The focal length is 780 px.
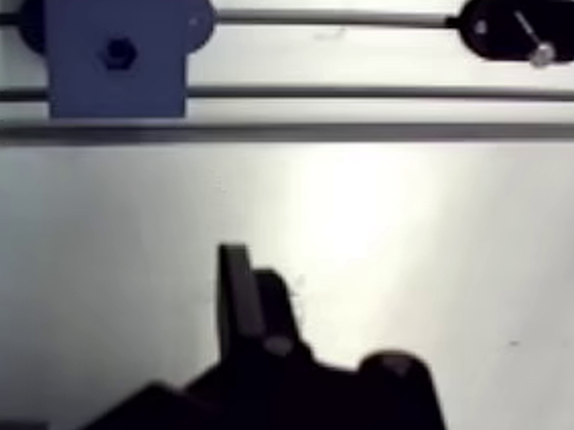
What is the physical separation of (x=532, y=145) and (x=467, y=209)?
0.07 m

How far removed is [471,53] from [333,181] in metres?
0.13

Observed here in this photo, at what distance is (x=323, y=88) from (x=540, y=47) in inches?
5.73

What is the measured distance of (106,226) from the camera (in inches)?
20.20

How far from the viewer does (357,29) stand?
487 mm

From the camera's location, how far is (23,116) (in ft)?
1.54

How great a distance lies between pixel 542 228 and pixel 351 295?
16.0 cm

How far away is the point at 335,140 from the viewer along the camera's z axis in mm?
514

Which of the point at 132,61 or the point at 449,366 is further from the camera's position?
the point at 449,366

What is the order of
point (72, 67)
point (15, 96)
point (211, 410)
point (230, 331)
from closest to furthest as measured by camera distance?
1. point (211, 410)
2. point (230, 331)
3. point (72, 67)
4. point (15, 96)

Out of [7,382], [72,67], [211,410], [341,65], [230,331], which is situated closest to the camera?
[211,410]

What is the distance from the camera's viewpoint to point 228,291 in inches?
5.81

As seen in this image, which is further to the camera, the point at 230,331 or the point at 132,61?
the point at 132,61

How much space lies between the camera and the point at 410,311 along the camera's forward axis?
0.60 m

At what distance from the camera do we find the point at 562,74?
535 mm

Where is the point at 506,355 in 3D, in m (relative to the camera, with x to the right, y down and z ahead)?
(0.192, 0.122, 0.652)

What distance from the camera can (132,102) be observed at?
407 mm

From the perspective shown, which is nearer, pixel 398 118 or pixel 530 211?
pixel 398 118

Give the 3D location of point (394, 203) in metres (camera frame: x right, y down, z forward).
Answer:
(0.076, -0.007, 0.548)

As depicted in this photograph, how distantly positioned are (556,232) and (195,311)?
0.946 ft

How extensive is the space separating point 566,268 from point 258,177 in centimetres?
28.1

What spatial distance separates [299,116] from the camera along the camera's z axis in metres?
0.51

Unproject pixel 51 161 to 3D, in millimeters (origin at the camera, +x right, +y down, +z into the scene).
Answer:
(-149, -34, 479)
